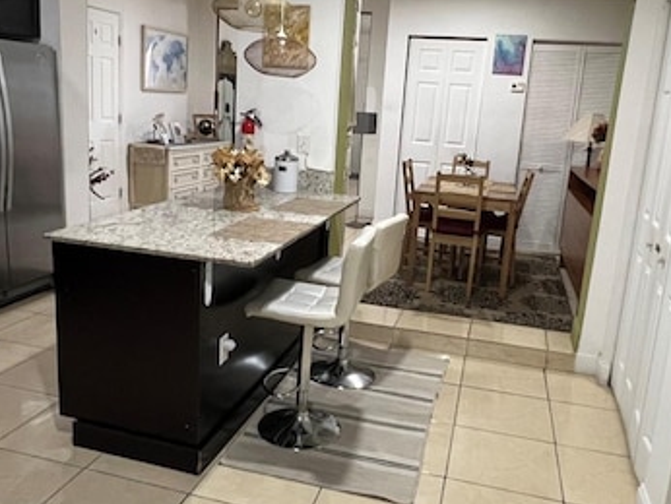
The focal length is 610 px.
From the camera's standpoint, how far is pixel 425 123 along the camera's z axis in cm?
615

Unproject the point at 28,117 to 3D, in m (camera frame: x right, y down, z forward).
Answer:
(-1.93, -0.85, 3.78)

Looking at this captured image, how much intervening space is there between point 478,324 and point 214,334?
2.28m

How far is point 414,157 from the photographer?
624cm

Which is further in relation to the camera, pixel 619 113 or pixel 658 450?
pixel 619 113

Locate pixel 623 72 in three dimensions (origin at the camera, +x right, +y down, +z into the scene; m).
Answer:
(1.52, -0.95, 3.23)

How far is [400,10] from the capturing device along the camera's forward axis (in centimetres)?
595

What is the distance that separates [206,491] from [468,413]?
1.35 metres

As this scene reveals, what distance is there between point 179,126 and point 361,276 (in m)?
5.08

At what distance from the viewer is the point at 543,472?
257 cm

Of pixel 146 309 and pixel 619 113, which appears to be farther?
pixel 619 113

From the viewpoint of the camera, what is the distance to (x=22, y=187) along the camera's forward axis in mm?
3825

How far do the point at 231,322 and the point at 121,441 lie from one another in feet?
2.09

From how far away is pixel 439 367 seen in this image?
3.49 m

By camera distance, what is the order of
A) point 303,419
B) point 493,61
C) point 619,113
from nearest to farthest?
point 303,419, point 619,113, point 493,61

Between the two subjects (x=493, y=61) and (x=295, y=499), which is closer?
(x=295, y=499)

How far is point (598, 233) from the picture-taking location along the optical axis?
3435 millimetres

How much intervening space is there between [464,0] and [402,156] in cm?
157

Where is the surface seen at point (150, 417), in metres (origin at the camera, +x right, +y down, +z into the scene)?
(-0.72, 0.65, 2.38)

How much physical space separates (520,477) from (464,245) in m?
2.36

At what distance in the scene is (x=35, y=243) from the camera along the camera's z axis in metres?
4.05

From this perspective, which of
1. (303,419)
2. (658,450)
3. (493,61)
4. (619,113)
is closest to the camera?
(658,450)

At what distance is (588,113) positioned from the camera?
5.73 metres
